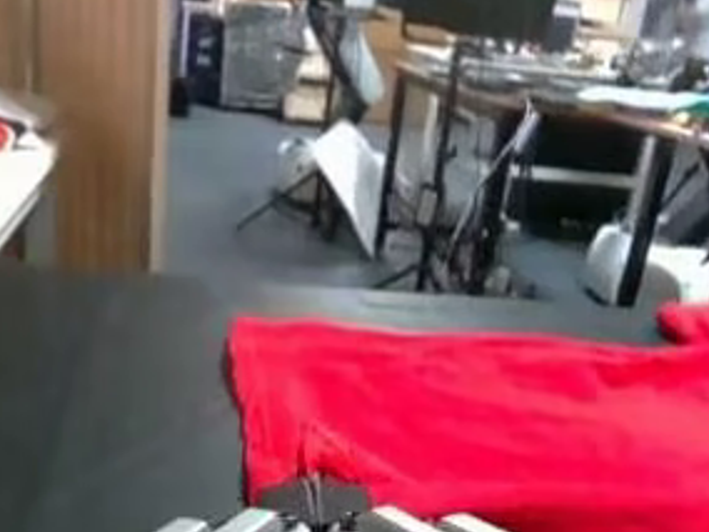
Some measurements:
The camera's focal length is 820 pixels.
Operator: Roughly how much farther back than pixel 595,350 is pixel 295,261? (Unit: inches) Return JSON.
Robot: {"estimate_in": 104.6}
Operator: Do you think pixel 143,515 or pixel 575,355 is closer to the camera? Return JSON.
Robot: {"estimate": "pixel 143,515"}
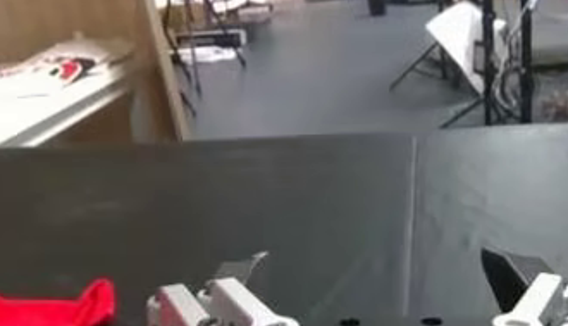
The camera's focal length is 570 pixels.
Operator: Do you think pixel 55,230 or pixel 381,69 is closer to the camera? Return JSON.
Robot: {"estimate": "pixel 55,230"}
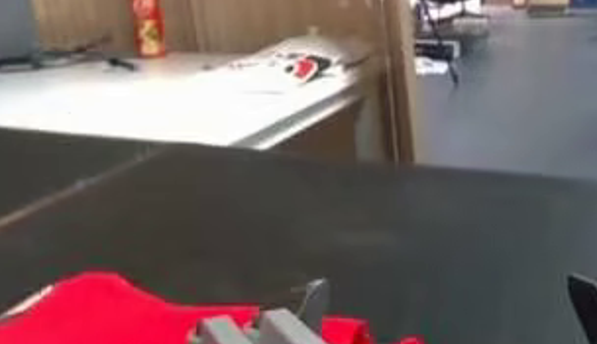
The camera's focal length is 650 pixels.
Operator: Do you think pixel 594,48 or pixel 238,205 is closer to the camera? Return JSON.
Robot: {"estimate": "pixel 238,205"}
